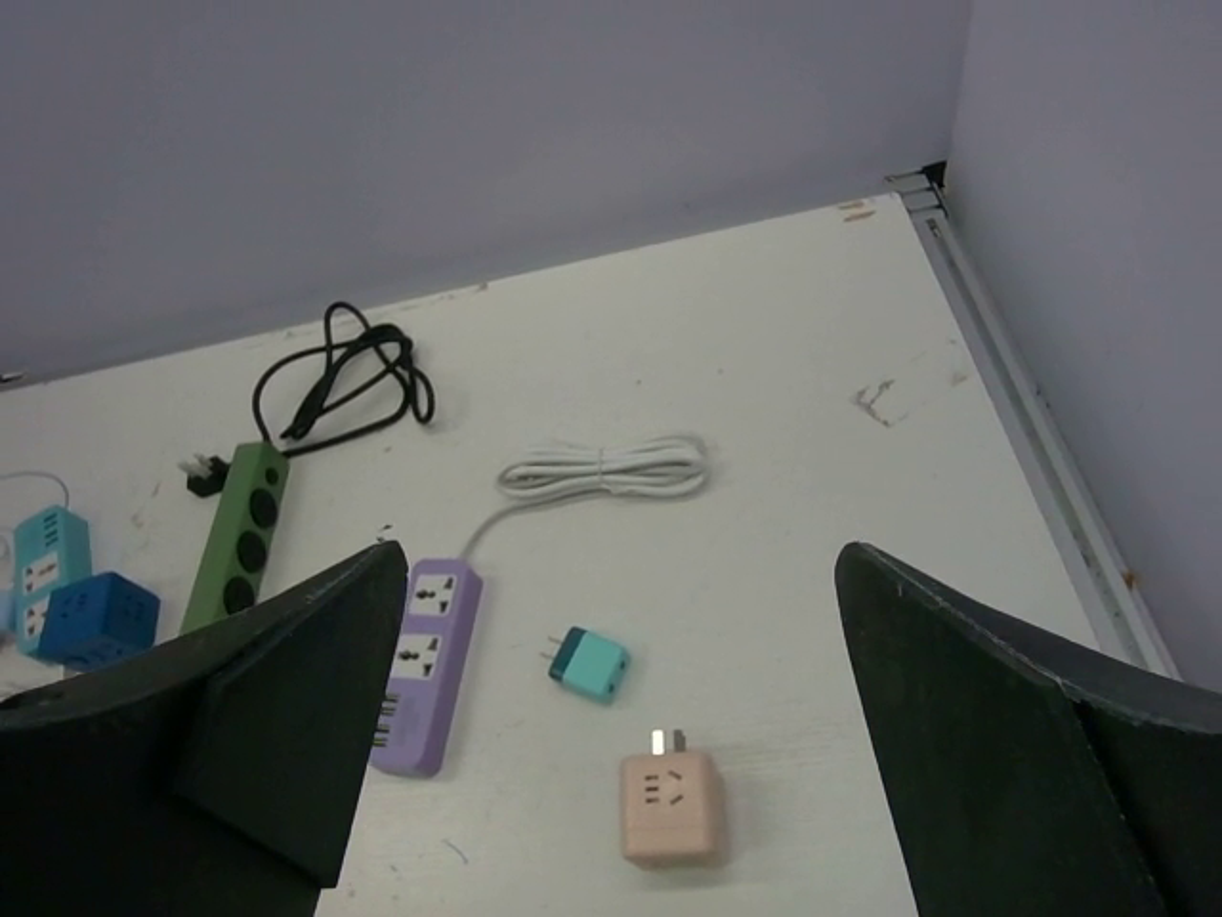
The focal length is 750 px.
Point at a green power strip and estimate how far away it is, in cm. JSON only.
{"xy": [226, 581], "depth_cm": 61.5}
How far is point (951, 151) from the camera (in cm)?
75.3
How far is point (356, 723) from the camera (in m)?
0.123
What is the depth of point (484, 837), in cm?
50.1
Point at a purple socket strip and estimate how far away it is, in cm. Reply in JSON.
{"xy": [443, 587], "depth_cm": 58.1}
